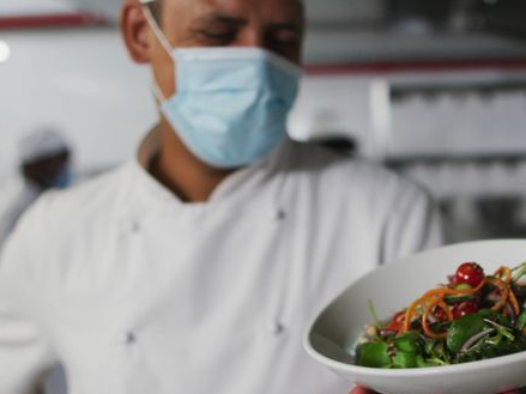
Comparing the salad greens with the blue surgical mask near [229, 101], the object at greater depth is the blue surgical mask.
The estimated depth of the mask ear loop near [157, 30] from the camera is 0.87 m.
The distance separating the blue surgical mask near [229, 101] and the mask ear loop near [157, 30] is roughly 0.09 m.
